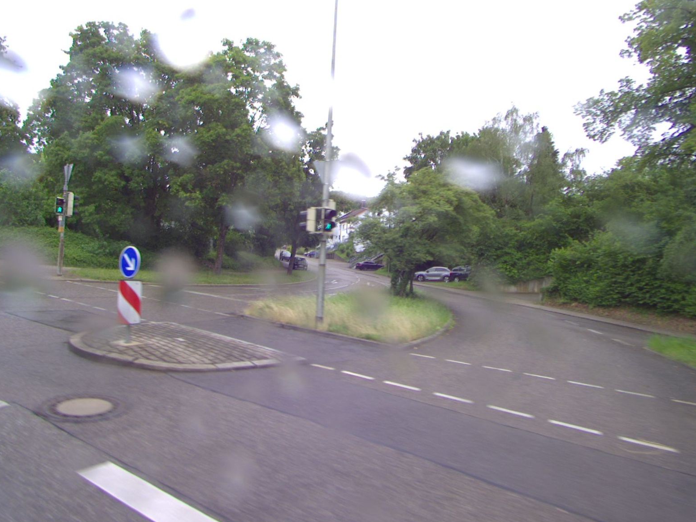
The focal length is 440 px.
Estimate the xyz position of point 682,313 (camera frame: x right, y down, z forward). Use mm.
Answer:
(15392, 2356, 21343)

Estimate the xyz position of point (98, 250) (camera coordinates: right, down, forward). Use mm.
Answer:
(-13310, -531, 22906)

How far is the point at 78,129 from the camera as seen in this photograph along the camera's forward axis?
26.7 meters

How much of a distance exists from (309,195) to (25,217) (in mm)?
21875

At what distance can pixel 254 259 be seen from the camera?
42.0 meters

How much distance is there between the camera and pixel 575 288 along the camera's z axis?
27.2m

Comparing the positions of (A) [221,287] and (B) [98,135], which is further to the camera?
(B) [98,135]

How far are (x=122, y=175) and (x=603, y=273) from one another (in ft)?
91.8

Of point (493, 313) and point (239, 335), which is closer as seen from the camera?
point (239, 335)

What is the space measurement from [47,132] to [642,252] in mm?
33330

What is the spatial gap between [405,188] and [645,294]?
14045 millimetres

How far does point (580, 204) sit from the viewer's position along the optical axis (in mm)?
37358

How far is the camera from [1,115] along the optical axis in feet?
98.7

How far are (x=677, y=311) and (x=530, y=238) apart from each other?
1487 cm

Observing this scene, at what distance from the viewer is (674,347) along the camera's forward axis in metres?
12.5

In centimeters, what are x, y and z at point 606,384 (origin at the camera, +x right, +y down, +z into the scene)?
(435, 203, 772)

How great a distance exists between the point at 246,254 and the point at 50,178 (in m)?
18.1

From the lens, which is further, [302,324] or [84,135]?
[84,135]

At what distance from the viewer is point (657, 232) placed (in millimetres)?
24607

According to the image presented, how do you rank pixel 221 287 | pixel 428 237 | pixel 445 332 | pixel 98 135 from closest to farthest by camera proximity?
pixel 445 332 → pixel 428 237 → pixel 221 287 → pixel 98 135

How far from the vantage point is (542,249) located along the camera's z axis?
117ft

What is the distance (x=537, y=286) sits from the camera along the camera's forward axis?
35.6 meters

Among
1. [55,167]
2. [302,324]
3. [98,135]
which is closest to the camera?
[302,324]
